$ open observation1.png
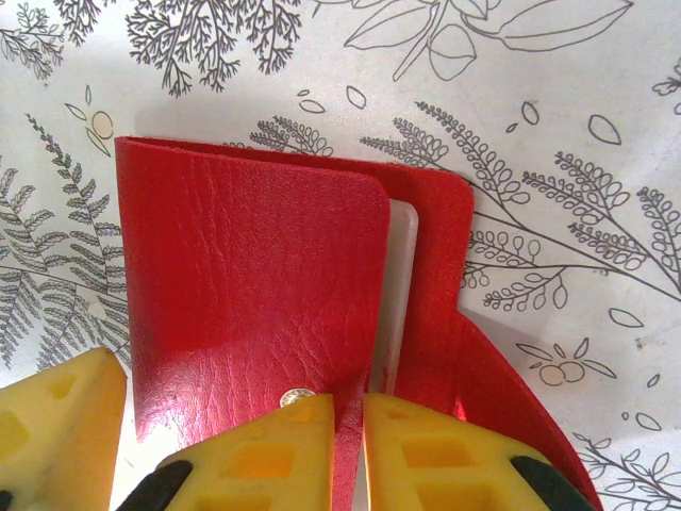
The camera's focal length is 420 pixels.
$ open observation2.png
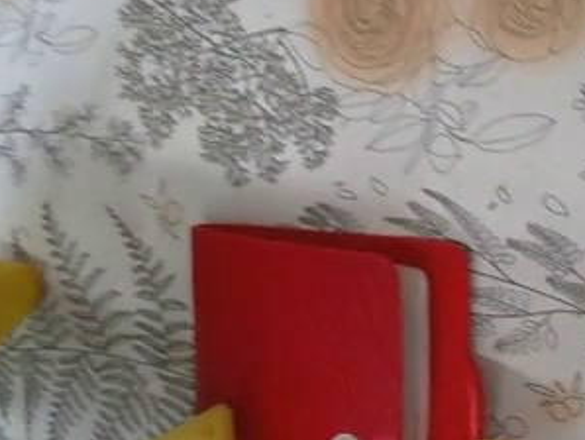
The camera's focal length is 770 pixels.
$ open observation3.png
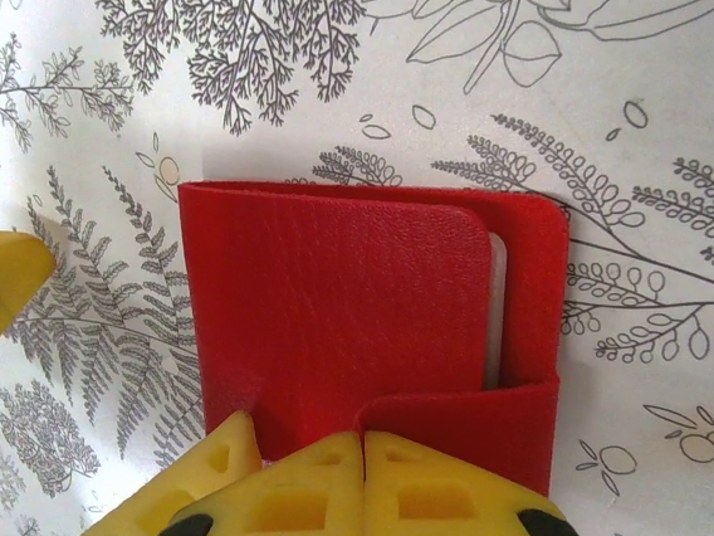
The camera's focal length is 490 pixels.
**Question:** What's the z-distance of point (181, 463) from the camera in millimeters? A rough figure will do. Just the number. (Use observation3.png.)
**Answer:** 96

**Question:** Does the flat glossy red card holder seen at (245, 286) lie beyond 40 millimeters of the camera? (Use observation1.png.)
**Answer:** yep

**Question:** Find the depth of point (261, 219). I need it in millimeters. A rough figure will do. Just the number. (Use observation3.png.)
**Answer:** 99

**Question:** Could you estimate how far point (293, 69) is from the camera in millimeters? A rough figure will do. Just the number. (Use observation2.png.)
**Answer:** 215

